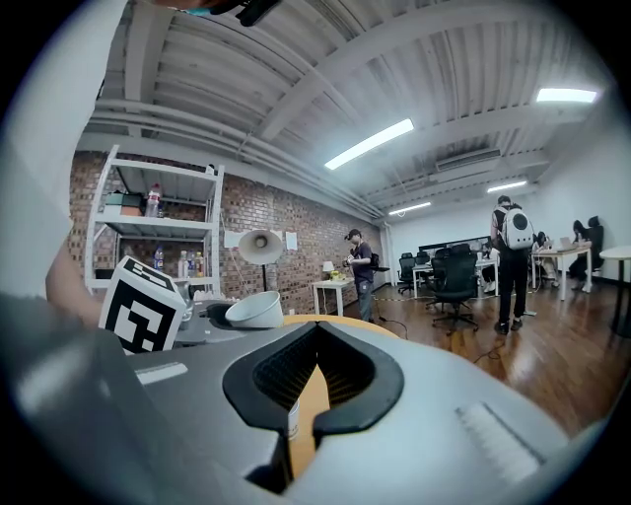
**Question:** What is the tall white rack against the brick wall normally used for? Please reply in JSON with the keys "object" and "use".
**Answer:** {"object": "white shelving rack", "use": "storing and organising items"}

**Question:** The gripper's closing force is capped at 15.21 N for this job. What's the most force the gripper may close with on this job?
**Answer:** 15.21 N

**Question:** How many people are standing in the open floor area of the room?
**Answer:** Two people are standing there.

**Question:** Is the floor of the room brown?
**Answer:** Yes, it's brown.

**Question:** From this vantage point, how far off is point column 360, row 165, in feet? Roughly is fine.
**Answer:** approx. 8 ft

